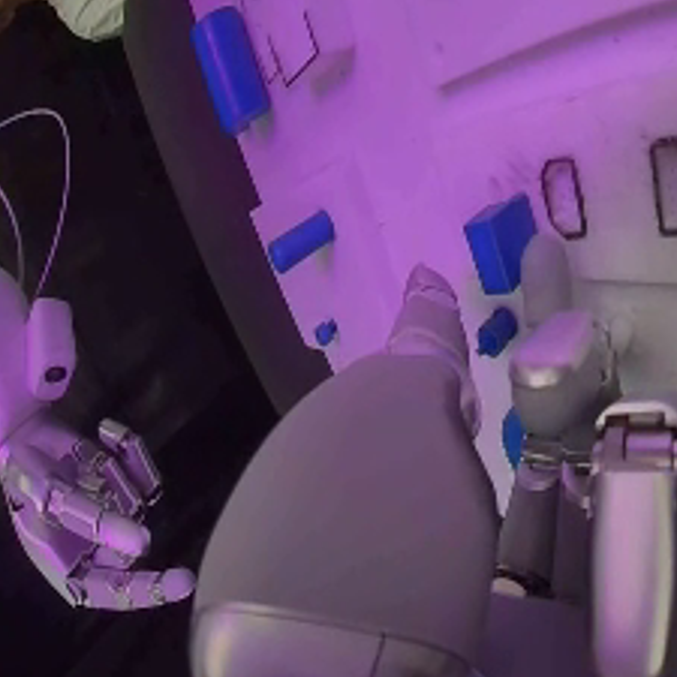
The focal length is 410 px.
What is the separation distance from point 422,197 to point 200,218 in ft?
1.37

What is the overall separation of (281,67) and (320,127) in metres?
0.04

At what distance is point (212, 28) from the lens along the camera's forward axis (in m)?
0.23

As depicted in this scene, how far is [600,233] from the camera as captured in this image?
110 millimetres

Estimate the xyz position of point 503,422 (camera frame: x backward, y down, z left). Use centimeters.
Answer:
(-19.1, 3.4, -8.1)

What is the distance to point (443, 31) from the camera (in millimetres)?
128

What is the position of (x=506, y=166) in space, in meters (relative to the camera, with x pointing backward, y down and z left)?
(-0.130, -0.049, -0.056)

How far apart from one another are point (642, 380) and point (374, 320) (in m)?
0.15

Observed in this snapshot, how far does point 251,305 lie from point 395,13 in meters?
0.38

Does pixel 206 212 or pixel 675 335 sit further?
pixel 206 212

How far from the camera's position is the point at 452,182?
0.15 m

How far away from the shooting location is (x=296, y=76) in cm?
18.8

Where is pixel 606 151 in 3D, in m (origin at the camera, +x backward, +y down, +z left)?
(-0.098, -0.046, -0.075)

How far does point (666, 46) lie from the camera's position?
75 millimetres

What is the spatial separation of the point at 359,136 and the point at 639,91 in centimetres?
13.9

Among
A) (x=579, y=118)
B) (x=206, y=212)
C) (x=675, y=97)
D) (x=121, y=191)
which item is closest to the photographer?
(x=675, y=97)

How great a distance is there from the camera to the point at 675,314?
103mm

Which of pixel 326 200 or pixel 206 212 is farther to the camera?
pixel 206 212

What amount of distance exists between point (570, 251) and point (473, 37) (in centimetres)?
6.8

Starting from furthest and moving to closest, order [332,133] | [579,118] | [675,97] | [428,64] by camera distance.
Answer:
[332,133]
[428,64]
[579,118]
[675,97]

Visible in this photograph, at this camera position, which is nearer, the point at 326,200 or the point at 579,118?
the point at 579,118

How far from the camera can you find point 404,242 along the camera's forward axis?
206 millimetres

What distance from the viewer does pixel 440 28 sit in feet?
0.42
